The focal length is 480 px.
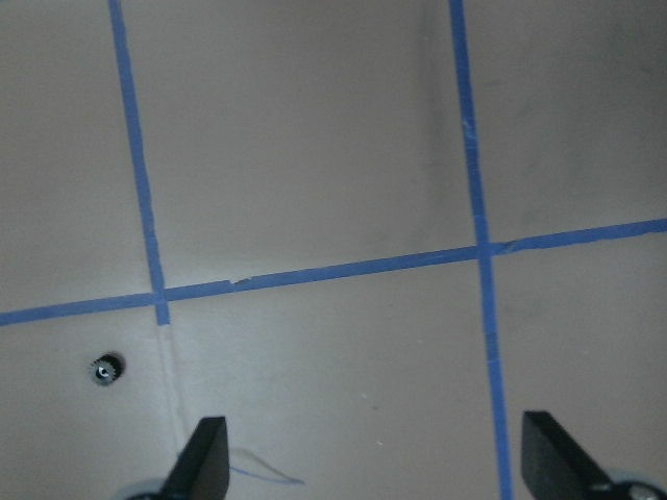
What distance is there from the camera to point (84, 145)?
35.9 centimetres

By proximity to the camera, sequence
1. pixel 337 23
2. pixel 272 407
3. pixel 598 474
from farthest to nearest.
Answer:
pixel 272 407, pixel 337 23, pixel 598 474

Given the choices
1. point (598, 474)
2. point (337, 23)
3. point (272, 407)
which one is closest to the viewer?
point (598, 474)

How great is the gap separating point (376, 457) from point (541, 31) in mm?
341

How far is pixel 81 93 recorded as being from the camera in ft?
1.165

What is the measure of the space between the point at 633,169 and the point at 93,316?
41.9 cm

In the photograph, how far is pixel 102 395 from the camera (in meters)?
0.377

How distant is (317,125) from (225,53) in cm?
8.4

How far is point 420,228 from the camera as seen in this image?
361 mm

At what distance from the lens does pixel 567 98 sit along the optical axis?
0.350 meters

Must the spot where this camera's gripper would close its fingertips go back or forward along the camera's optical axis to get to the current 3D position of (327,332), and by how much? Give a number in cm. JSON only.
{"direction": "forward", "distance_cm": 20.9}

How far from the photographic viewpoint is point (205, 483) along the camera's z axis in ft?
0.399

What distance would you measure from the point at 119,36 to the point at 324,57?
15.0 centimetres

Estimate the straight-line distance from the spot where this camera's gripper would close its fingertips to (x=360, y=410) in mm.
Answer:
225

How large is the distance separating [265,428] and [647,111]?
371mm

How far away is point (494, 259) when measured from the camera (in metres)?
0.363

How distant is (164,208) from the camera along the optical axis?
0.362 meters

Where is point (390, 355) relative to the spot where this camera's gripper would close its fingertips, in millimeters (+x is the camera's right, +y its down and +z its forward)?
(30, 23, 210)

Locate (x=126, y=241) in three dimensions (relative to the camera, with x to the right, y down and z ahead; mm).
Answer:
(-157, -7, 365)

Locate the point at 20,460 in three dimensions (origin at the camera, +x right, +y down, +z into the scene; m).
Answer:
(-0.251, 0.168, 0.383)

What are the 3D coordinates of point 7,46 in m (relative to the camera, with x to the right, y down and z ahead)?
(-0.241, -0.150, 0.352)

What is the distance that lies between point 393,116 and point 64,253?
0.268 meters

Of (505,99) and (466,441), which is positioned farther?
(466,441)

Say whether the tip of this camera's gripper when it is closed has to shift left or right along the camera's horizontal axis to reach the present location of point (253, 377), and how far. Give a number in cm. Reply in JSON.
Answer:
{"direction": "left", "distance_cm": 7.5}

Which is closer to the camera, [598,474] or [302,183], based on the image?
[598,474]

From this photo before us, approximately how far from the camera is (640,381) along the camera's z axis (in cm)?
37.0
